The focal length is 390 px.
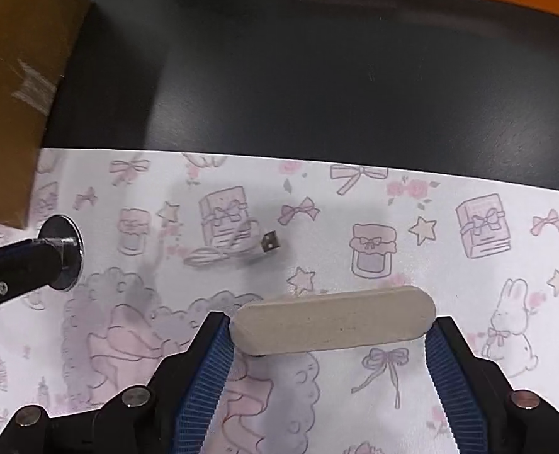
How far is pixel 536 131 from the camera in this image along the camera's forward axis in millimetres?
249

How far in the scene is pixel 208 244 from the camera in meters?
0.290

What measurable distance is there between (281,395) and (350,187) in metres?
0.159

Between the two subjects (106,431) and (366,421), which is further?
(366,421)

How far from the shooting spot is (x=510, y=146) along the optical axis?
0.827ft

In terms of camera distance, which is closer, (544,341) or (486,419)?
(486,419)

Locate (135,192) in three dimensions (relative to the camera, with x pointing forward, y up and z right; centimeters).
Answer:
(31.0, 2.9, -12.2)

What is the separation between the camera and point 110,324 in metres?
0.299

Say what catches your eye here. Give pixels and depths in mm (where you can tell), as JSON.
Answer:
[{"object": "white USB cable", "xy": [238, 252]}, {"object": "flat beige bar", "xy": [334, 321], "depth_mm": 121}, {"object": "patterned mat", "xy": [452, 227], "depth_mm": 254}, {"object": "black tabletop", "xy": [358, 75], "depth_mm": 284}]

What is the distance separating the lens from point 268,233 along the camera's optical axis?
0.885 feet

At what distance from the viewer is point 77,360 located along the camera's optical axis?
0.303 metres

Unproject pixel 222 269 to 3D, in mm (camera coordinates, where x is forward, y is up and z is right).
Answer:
(285, -31, -43)

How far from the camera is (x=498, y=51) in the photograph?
0.263 metres

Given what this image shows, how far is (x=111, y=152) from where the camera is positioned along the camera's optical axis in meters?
0.321

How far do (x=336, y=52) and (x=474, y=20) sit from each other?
12.8 cm

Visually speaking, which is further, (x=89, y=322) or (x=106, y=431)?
(x=89, y=322)

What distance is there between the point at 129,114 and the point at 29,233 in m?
0.159

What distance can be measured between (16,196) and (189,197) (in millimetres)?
188
